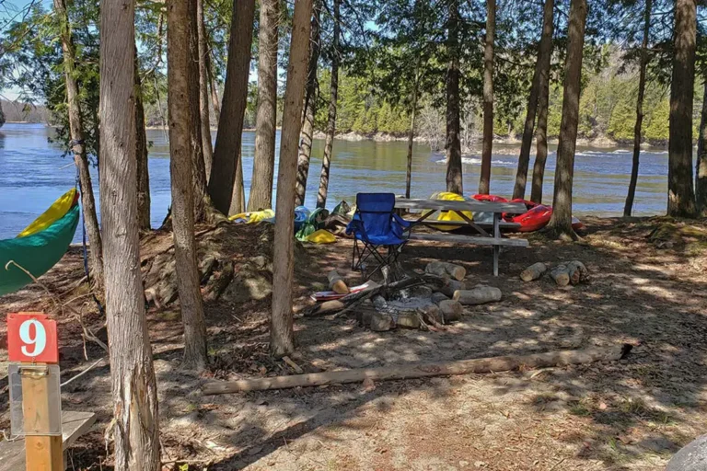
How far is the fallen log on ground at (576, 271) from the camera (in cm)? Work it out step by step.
Endpoints: (576, 260), (576, 284)
Real size ≈ 25.6 cm
Size in the image = 284 - 260 = 24 px
Focal length ≈ 580 px
Distance from the camera = focal length * real size / size in the image = 580 * 25.6 / 24 = 618.7 cm
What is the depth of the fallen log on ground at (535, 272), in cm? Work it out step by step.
Endpoints: (520, 279), (546, 265)
Real size ≈ 30.6 cm
Size in the image = sqrt((546 - 520)^2 + (279 - 265)^2) = 30 px
Distance from the camera = focal length * real size / size in the image = 580 * 30.6 / 30 = 591.6 cm
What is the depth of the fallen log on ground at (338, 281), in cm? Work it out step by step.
Endpoints: (330, 271), (346, 294)
Real size ≈ 26.1 cm
Size in the image = sqrt((346 - 330)^2 + (294 - 271)^2) = 28 px
Distance from the camera = focal length * real size / size in the image = 580 * 26.1 / 28 = 540.6 cm
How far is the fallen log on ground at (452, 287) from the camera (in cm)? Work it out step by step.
Endpoints: (442, 280), (465, 287)
Real size ≈ 23.3 cm
Size in the image = sqrt((465 - 442)^2 + (287 - 280)^2) = 24 px
Distance from the camera = focal length * real size / size in the image = 580 * 23.3 / 24 = 563.1 cm
